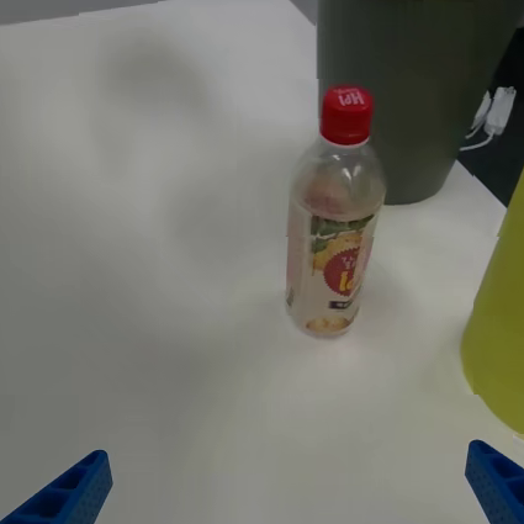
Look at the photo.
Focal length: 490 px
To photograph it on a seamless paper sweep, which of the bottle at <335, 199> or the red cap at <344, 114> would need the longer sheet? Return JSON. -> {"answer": "the bottle"}
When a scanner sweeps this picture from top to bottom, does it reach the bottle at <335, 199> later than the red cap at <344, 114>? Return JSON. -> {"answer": "yes"}
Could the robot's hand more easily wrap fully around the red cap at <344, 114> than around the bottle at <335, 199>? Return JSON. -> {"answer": "yes"}
